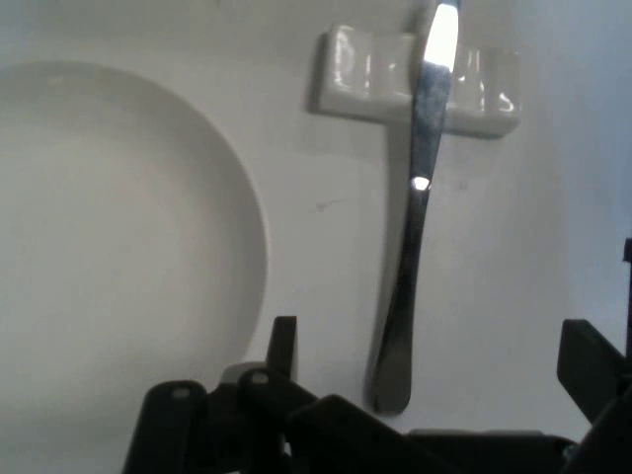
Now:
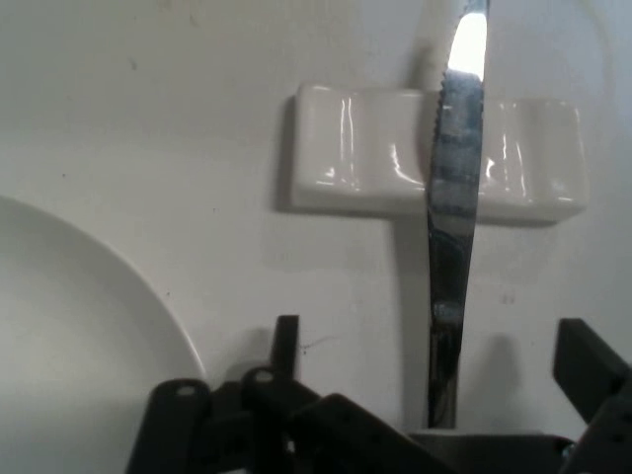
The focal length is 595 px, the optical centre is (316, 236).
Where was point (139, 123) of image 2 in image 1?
[218, 42]
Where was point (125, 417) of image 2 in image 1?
[201, 233]
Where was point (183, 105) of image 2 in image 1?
[248, 32]
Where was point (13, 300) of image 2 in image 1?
[131, 151]
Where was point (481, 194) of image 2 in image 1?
[448, 106]
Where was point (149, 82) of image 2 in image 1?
[226, 14]
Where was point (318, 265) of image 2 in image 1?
[334, 151]
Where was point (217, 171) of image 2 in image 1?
[269, 80]
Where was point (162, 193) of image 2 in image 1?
[231, 91]
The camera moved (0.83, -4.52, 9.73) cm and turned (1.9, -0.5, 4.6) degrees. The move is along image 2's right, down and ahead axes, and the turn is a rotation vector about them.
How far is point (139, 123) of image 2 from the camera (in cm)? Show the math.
In image 1: (218, 42)
Lens distortion: small
Without the rotation = (218, 42) rotated by (-1.9, 0.5, -4.6) degrees = (210, 72)
Disparity in x = 210 - 139 = 71 px
Pixels from centre = 210 - 316 = -106 px
Depth = (focal length * move right - pixels from centre * move ahead) / disparity = (595 * 0.83 - (-106) * 9.73) / 71 = (493.85 - (-1031.38)) / 71 = 1525.23 / 71 = 21.5 cm
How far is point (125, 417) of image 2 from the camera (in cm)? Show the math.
In image 1: (201, 233)
Lens distortion: small
Without the rotation = (201, 233) rotated by (-1.9, 0.5, -4.6) degrees = (207, 262)
Disparity in y = 262 - 417 = -155 px
Pixels from centre = 262 - 236 = 26 px
Depth = (focal length * move down - pixels from centre * move ahead) / disparity = (595 * (-4.52) - 26 * 9.73) / (-155) = (-2689.4 - 252.98) / (-155) = -2942.38 / (-155) = 19.0 cm
